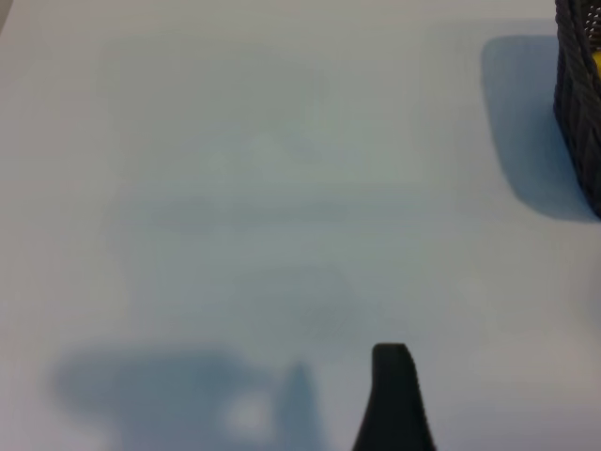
If I'm looking through this camera, how far away is the point at (x=72, y=246)? Report lengths in mm.
288mm

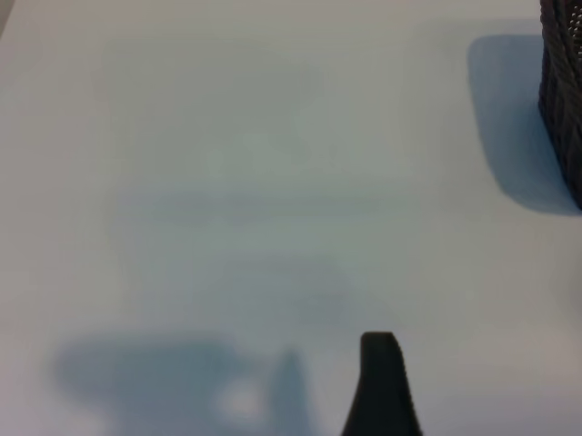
If I'm looking through this camera, how far away is the basket seen at (x=562, y=91)? Report lengths in mm.
269mm

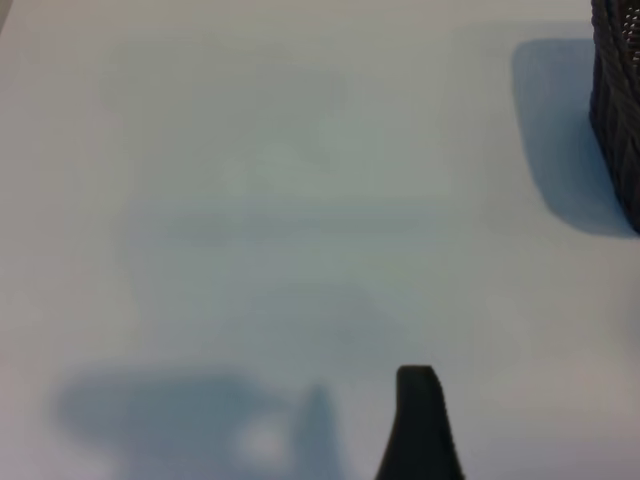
If I'm looking through this camera, how far away is the basket seen at (x=616, y=111)? Report lengths in mm.
289mm

